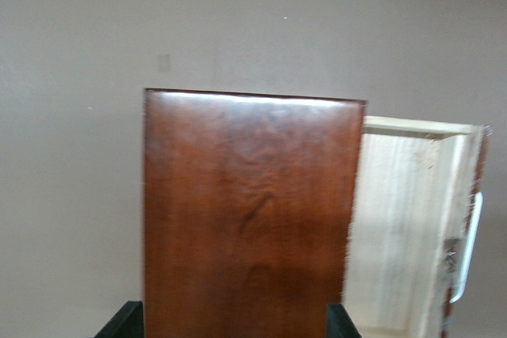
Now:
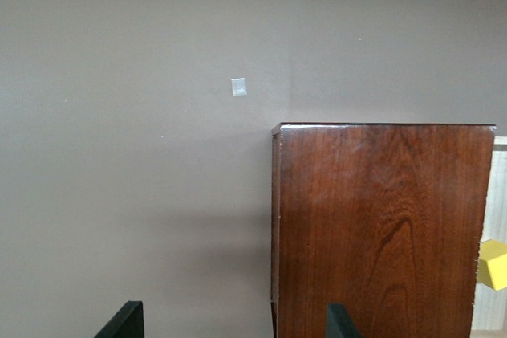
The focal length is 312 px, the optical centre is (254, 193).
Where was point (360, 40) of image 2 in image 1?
[286, 19]
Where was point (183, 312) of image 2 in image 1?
[105, 283]
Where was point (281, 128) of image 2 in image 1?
[146, 93]
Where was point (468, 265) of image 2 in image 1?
[337, 251]
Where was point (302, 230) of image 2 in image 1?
[164, 199]
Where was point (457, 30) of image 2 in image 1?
[389, 12]
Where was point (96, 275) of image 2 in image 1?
[27, 239]
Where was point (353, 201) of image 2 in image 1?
[215, 172]
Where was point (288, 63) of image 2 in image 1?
[212, 40]
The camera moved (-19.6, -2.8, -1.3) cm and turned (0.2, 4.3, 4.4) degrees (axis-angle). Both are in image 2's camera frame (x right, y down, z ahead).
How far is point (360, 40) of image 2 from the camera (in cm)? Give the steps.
Same point in image 1: (286, 19)
Lens distortion: small
Corrected for the turn = (286, 19) rotated by (-0.2, -4.3, -4.4) degrees = (249, 20)
Parallax in x = 249 - 360 = -111 px
Pixels from centre = 249 - 254 = -5 px
Depth = (focal length · move right - pixels from centre · move ahead) / parallax = (312 · (-19.6) - (-5) · (-1.3)) / (-111) = (-6115.2 - 6.5) / (-111) = -6121.7 / (-111) = 55.2 cm
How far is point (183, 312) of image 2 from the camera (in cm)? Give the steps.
Same point in image 1: (105, 283)
Lens distortion: small
Corrected for the turn = (105, 283) rotated by (-0.2, -4.3, -4.4) degrees = (83, 300)
Parallax in x = 83 - 183 = -100 px
Pixels from centre = 83 - 254 = -171 px
Depth = (focal length · move right - pixels from centre · move ahead) / parallax = (312 · (-19.6) - (-171) · (-1.3)) / (-100) = (-6115.2 - 222.3) / (-100) = -6337.5 / (-100) = 63.4 cm
